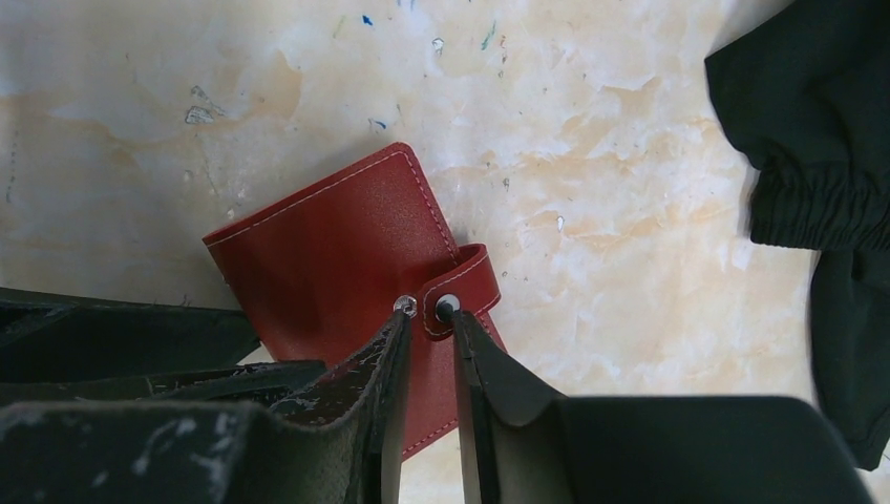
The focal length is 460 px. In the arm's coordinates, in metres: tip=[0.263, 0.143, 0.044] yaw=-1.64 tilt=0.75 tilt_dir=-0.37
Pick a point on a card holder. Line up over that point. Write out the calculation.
Card holder: pixel (337, 264)
Where the gripper would land: (431, 315)
Error right in the image ≈ -0.029 m
Error up in the image ≈ 0.017 m
Image right, in the arm's axes = (cos(yaw), sin(yaw)) = (cos(-1.64), sin(-1.64)) = (-0.069, -0.998)
Image up, in the arm's axes = (-sin(yaw), cos(yaw)) = (0.998, -0.069)
Move = error right × image right + error up × image up = -0.029 × (-0.069, -0.998) + 0.017 × (0.998, -0.069) = (0.019, 0.028) m
New position = tip + move = (0.263, 0.143) + (0.019, 0.028) = (0.282, 0.171) m
Distance to move = √(0.019² + 0.028²) = 0.034 m
Lined up before the move (within 0.02 m)? 0.034 ≥ 0.02, so no
